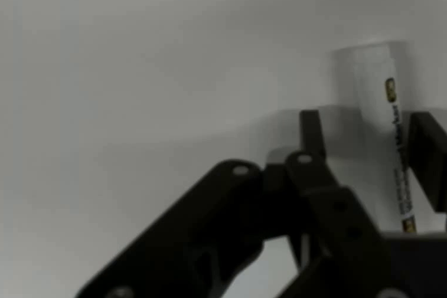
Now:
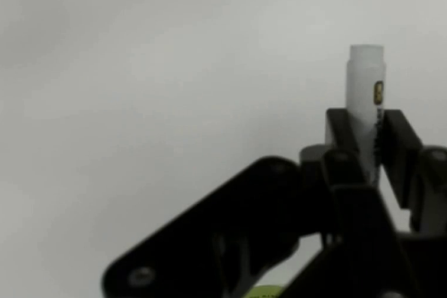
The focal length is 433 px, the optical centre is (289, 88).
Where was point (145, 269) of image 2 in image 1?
on the gripper
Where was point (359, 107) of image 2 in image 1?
moved
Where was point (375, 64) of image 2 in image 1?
moved
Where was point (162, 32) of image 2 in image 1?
[87, 32]
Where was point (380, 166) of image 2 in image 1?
on the gripper
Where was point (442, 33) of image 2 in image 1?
out of view
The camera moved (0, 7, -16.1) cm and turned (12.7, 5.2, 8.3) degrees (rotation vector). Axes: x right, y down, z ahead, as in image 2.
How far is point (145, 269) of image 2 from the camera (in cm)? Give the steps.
Same point in image 1: it moves with the camera, so can't triangulate
Depth: about 8.5 cm
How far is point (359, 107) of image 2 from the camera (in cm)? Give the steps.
Same point in image 1: it moved, so can't triangulate
Depth: about 16.0 cm
